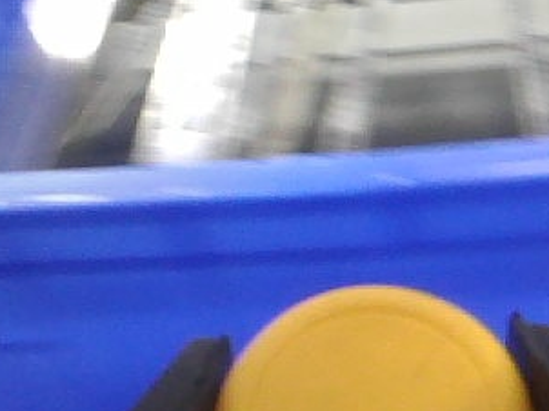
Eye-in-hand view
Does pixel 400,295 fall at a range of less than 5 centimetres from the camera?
No.
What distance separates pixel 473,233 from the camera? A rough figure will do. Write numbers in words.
Twenty-eight centimetres.
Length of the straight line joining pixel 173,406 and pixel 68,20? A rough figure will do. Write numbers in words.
Fifty-five centimetres.
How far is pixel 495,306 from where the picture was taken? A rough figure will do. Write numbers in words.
Thirty-one centimetres.
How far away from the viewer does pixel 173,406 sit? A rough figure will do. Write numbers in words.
Ten centimetres.
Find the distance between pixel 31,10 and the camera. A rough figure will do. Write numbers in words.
Sixty-one centimetres.
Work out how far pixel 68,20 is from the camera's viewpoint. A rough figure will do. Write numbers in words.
Sixty-one centimetres.
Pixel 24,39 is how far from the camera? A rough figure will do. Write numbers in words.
Sixty centimetres.
